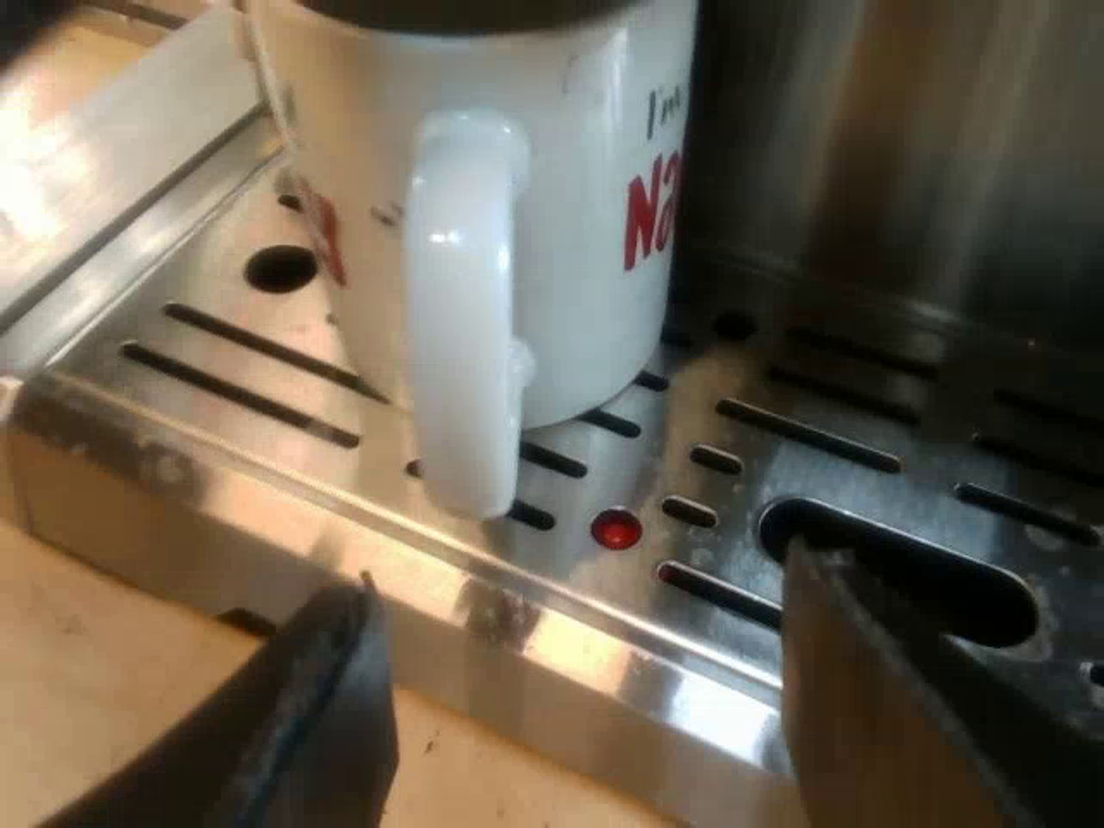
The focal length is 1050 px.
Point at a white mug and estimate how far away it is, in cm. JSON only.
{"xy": [489, 176], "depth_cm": 15.2}
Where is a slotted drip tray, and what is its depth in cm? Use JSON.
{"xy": [790, 409], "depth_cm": 23.4}
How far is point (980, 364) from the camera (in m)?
0.243
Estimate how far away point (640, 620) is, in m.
0.197
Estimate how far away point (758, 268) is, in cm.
26.6
